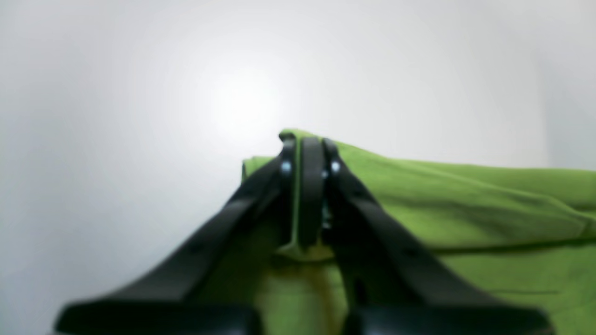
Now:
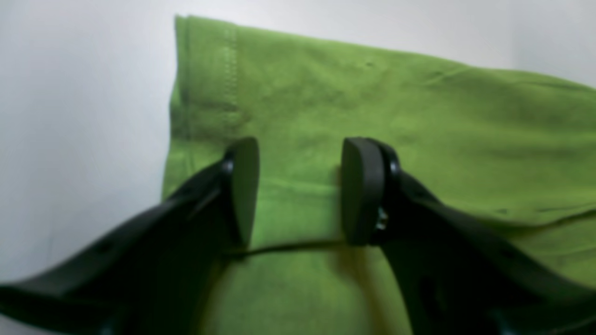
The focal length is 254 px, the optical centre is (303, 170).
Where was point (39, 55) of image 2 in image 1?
[95, 248]
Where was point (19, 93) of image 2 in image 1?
[75, 290]
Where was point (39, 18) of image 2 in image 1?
[97, 210]
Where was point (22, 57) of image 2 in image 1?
[79, 251]
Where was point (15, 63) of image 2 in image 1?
[73, 258]
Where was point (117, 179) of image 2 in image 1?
out of view
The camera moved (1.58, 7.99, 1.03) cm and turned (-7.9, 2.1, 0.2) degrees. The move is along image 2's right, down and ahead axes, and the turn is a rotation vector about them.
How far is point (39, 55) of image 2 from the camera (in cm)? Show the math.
In image 1: (95, 248)
Lens distortion: too large to triangulate
Depth by eye ≈ 12.1 cm
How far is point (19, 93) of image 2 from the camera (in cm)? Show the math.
In image 1: (75, 290)
Lens distortion: too large to triangulate
Depth by eye ≈ 11.7 cm
